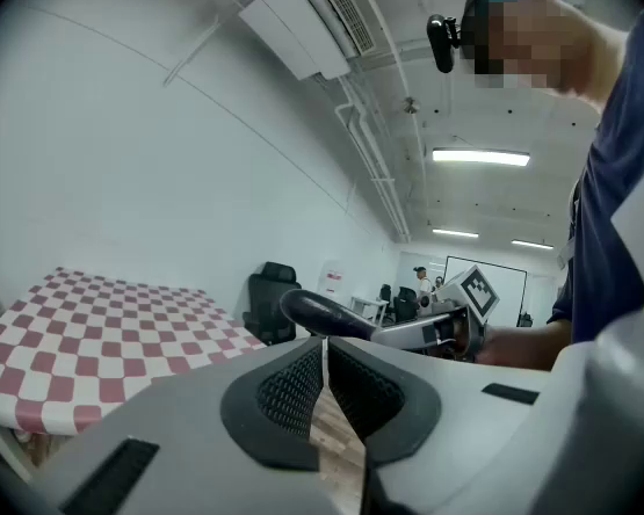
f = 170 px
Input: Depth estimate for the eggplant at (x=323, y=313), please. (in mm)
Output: 187
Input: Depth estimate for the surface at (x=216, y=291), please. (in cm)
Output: 126.1
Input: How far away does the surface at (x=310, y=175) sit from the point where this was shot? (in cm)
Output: 186.2
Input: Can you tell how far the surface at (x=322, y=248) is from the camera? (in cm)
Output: 229.5
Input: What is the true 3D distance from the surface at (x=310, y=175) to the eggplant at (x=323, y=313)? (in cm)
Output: 195.0
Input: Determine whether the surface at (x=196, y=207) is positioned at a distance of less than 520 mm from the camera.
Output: No.
